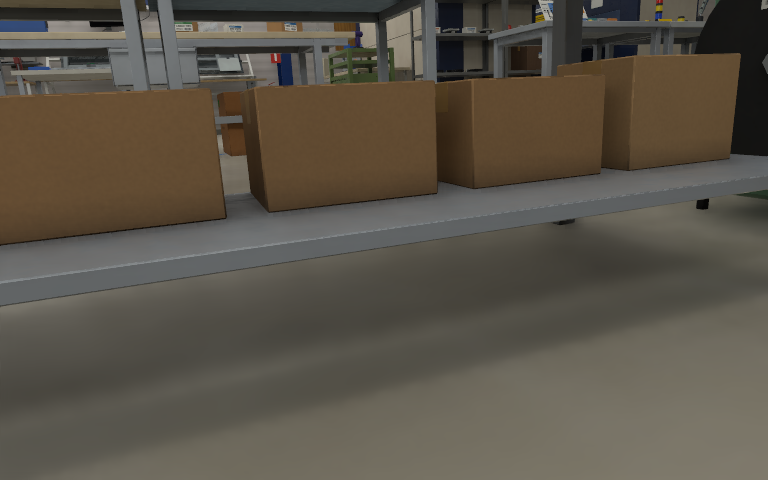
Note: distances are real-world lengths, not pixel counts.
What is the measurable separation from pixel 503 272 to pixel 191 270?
2.196 ft

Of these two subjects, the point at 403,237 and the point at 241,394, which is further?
the point at 241,394

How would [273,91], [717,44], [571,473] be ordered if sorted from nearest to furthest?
[571,473] < [273,91] < [717,44]

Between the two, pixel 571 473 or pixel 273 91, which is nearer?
pixel 571 473

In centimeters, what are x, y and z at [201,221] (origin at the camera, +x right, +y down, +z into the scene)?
(-20.2, -2.0, 59.1)

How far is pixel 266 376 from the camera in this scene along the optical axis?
2.152 ft

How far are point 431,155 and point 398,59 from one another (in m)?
6.52

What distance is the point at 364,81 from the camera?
5.51 m

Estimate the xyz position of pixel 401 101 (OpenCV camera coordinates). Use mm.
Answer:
(21, -168, 648)

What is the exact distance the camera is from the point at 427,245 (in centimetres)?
121.8

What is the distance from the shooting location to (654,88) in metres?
0.79

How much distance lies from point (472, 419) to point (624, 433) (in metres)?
0.14

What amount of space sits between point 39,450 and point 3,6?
2.53 metres

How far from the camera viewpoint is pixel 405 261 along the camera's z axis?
3.619 feet

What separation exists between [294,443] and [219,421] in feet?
0.32

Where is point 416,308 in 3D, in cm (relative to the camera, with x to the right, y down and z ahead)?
(5.2, 10.9, 84.8)

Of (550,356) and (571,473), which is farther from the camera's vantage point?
(550,356)

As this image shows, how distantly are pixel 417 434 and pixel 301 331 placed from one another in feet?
1.00

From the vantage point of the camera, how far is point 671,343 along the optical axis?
68.7cm

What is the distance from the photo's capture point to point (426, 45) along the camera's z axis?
2467mm

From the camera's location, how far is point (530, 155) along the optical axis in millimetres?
736

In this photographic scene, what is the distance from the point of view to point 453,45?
585.0 centimetres

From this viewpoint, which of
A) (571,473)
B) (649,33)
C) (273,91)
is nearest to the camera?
(571,473)
